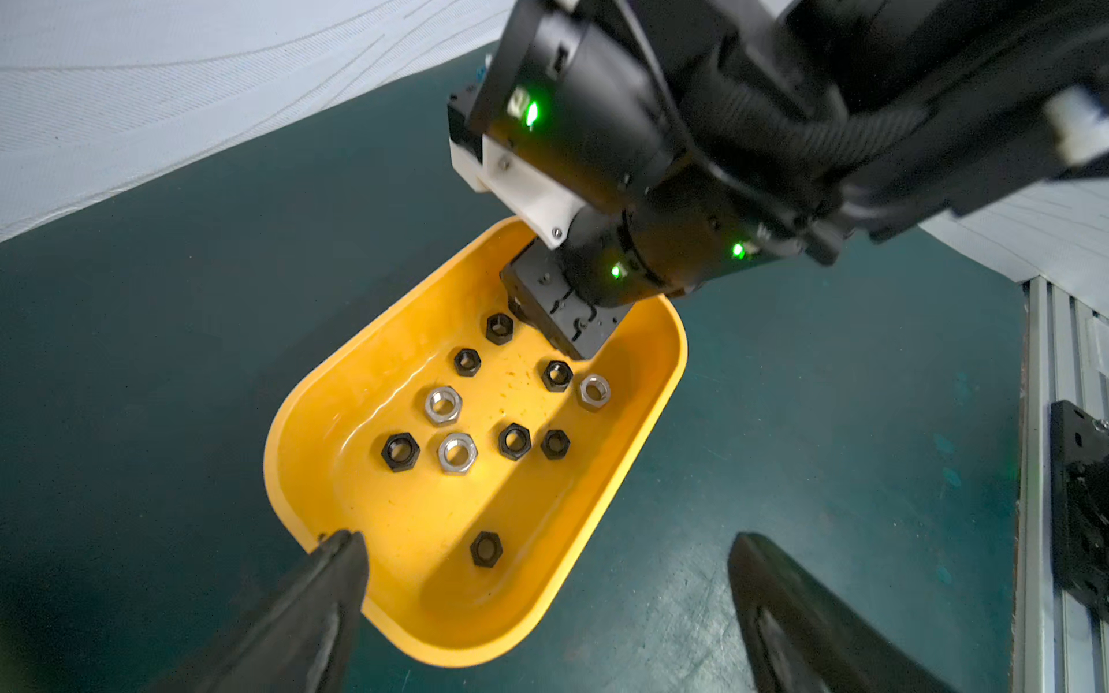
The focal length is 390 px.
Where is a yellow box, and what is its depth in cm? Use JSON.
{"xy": [456, 612], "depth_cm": 22.0}
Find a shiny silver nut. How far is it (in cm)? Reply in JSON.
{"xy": [595, 391], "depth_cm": 30.0}
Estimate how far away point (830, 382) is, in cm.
35.5
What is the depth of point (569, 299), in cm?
20.8
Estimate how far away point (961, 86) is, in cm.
8.7
